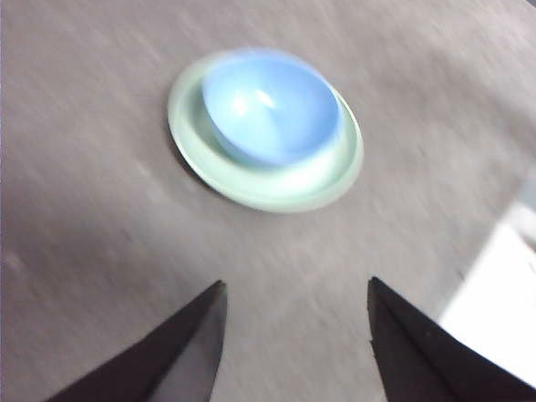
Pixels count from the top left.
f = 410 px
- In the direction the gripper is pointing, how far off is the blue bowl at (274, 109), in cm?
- In the gripper's forward direction, the gap from the tips to the blue bowl at (274, 109) measures 35.0 cm.
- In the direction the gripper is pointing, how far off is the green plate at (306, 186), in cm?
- In the gripper's forward direction, the gap from the tips to the green plate at (306, 186) measures 29.7 cm.
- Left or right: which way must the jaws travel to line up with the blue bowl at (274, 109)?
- With the gripper as reference, the blue bowl at (274, 109) sits to the left.
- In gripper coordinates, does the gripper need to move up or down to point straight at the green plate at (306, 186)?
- To aim directly at the green plate at (306, 186), the end effector must shift, in its own frame, down.
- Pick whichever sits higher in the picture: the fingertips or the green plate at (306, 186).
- The green plate at (306, 186) is higher in the picture.
